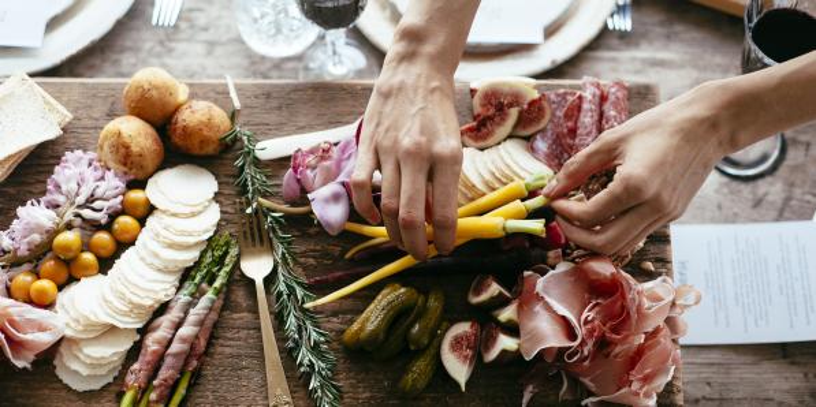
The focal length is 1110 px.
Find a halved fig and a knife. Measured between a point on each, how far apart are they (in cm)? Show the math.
Halved fig: pixel (500, 81), depth ≈ 85.2 cm
Knife: pixel (302, 141), depth ≈ 85.5 cm
Offset across the image ≈ 15.9 cm
Depth offset = 85.5 − 85.2 = 0.3 cm
Total distance = √(offset across the image² + depth offset²) = √(15.9² + 0.3²) = 15.9 cm
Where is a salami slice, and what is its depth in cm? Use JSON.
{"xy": [558, 129], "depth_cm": 85.0}
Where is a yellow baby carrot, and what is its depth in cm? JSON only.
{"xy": [409, 260], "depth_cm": 80.5}
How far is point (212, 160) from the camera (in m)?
0.857
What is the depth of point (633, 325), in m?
0.758
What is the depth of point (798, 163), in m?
0.923
